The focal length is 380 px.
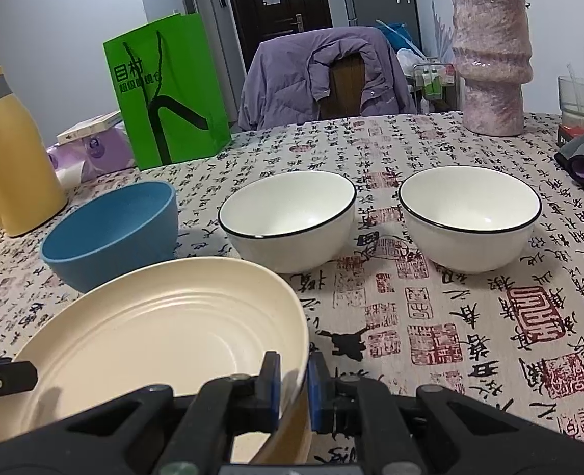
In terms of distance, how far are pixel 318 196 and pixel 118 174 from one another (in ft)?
1.837

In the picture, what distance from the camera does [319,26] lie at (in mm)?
4387

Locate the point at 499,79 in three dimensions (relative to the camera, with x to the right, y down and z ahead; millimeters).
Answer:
(323, -256, 496)

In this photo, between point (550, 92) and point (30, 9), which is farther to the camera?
point (30, 9)

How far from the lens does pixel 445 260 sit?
0.271 metres

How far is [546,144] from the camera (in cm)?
49.8

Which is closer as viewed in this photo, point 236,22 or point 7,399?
point 7,399

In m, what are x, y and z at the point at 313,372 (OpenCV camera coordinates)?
(0.007, 0.041, 0.112)

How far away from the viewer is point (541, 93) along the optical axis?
939 mm

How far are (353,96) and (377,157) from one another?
79.0 cm

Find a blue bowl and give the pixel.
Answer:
(112, 234)

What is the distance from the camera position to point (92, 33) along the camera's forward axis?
2500mm

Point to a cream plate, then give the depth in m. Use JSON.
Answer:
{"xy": [168, 331], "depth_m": 0.210}

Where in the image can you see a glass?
(579, 94)

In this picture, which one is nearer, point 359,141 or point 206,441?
point 206,441

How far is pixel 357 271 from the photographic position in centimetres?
31.7

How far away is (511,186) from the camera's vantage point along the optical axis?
0.958ft

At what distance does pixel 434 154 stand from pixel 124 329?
0.463m

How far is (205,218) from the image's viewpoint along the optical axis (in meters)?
0.463

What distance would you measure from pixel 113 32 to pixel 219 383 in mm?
3287
